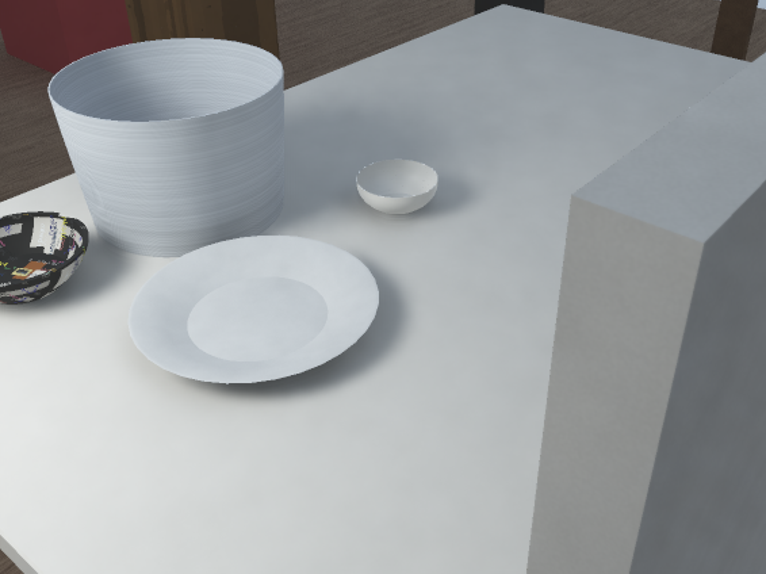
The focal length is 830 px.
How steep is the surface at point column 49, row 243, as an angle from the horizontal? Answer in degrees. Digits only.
49
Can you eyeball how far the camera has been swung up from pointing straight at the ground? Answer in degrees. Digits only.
54
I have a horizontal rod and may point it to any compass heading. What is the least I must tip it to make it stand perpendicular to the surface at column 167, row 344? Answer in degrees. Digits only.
67
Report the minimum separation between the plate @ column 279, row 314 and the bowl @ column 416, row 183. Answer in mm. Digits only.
86
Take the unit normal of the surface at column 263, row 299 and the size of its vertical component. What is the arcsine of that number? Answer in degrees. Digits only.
90
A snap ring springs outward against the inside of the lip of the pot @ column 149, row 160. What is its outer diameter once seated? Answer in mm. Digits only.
222
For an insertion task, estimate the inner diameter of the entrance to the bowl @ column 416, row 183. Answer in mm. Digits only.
87
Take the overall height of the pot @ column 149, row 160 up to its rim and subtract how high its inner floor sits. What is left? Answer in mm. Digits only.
149
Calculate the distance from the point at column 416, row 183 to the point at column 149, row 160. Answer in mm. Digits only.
300
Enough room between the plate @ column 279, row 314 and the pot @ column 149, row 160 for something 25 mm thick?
no
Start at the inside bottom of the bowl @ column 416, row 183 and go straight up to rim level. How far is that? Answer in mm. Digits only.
31
